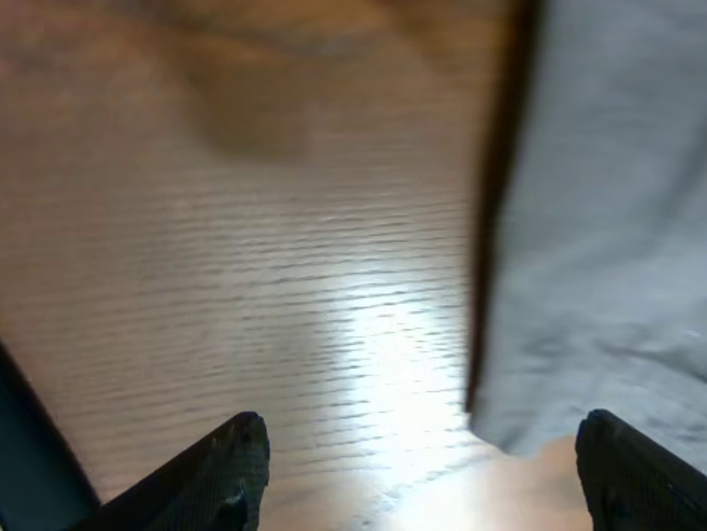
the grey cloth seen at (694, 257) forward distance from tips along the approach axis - 12.2 centimeters
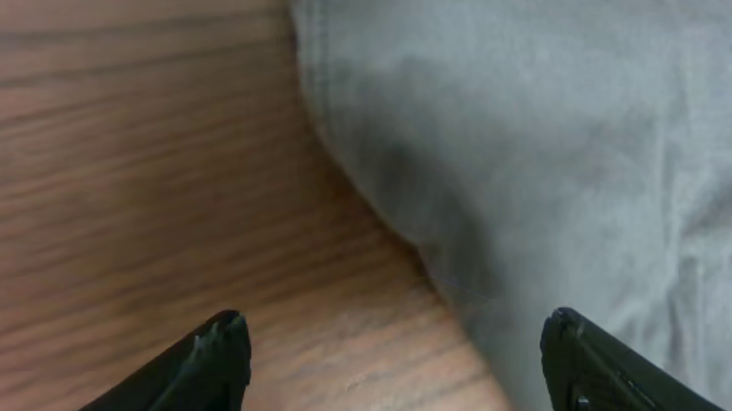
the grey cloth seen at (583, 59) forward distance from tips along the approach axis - 11.4 centimeters
